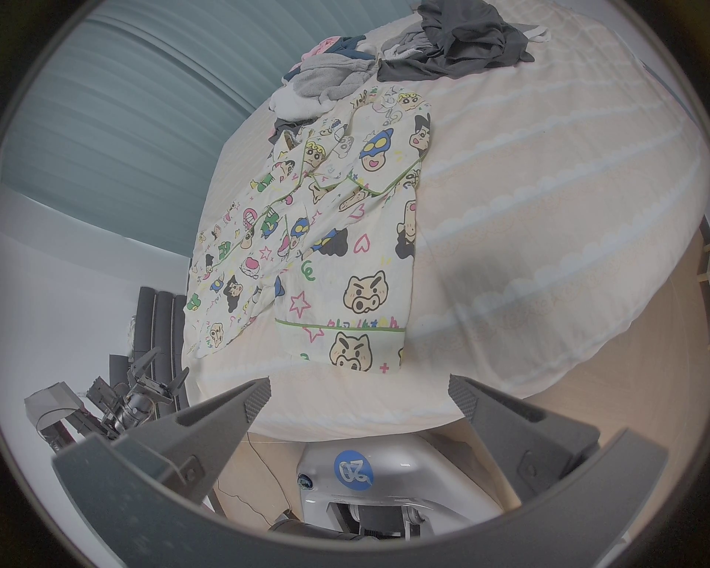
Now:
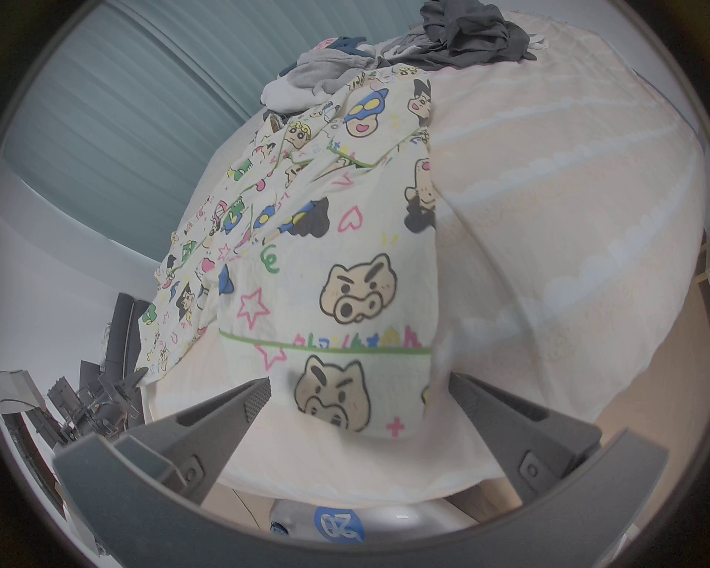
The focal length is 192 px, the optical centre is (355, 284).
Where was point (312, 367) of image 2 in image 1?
[339, 339]
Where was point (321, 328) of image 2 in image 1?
[344, 316]
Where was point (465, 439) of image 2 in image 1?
[424, 380]
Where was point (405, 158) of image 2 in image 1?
[399, 199]
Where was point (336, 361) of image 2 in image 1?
[354, 335]
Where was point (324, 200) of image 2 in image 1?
[344, 230]
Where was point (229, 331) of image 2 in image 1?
[284, 319]
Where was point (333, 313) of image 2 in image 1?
[351, 307]
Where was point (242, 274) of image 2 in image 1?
[290, 282]
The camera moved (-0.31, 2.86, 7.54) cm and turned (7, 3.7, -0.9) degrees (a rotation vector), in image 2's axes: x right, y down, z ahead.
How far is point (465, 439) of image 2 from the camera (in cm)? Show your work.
In image 1: (424, 380)
Lens distortion: too large to triangulate
Depth by eye ≈ 6.8 cm
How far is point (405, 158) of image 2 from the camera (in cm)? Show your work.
In image 1: (399, 199)
Lens distortion: too large to triangulate
Depth by eye ≈ 13.0 cm
